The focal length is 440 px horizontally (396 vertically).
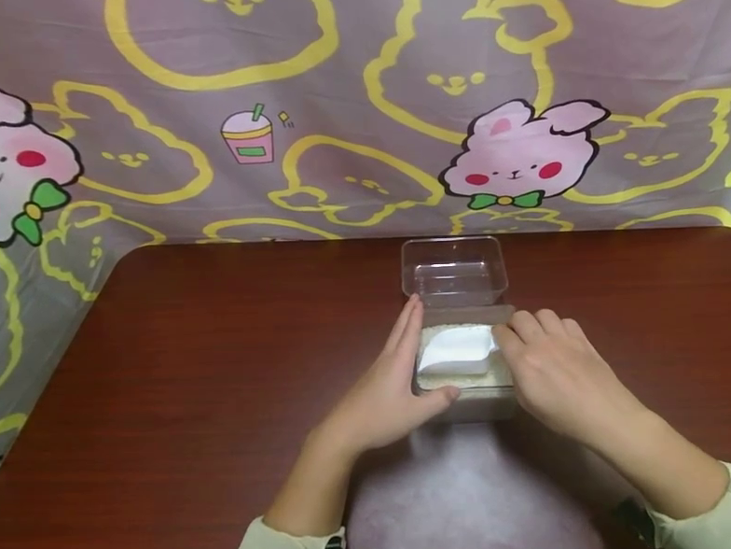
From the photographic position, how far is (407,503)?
0.466 metres

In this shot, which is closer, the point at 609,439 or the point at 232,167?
the point at 609,439

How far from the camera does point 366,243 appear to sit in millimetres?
729

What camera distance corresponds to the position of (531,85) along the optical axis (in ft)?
1.384

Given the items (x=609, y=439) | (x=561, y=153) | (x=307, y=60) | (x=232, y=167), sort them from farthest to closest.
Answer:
(x=232, y=167), (x=561, y=153), (x=307, y=60), (x=609, y=439)

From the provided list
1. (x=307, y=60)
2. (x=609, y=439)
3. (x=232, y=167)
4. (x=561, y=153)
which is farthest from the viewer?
(x=232, y=167)

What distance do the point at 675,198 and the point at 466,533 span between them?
0.542 m

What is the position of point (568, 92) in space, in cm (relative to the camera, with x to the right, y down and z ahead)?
(21.1, -21.0, 42.6)

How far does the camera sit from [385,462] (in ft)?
1.639

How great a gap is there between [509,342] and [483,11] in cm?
32.3

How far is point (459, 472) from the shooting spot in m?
0.481

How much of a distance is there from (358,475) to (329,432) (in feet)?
0.455

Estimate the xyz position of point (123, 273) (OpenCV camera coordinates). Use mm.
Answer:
(-369, -3, 732)

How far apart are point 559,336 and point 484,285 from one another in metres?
0.252

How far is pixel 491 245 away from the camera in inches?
23.99

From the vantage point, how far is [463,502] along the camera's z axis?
460 mm

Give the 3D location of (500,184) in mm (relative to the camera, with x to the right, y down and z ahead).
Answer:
(170, -125, 532)

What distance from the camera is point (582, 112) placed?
0.444m

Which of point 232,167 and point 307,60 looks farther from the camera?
point 232,167

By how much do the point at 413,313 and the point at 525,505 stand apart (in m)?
0.248

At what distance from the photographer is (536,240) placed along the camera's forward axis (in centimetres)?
68.6

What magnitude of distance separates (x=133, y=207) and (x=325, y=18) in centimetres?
43.3
